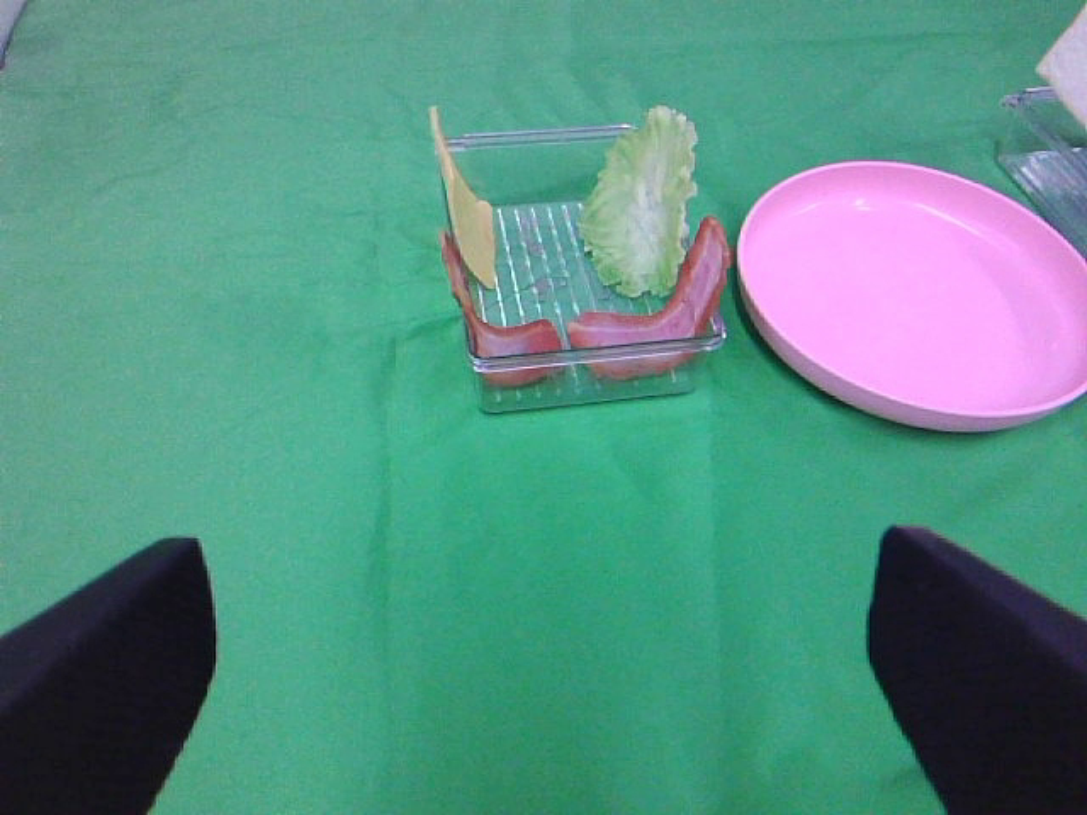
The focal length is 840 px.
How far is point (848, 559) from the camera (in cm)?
40.4
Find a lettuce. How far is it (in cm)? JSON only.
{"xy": [632, 221], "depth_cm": 49.5}
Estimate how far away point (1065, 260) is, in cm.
50.9
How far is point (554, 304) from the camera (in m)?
0.501
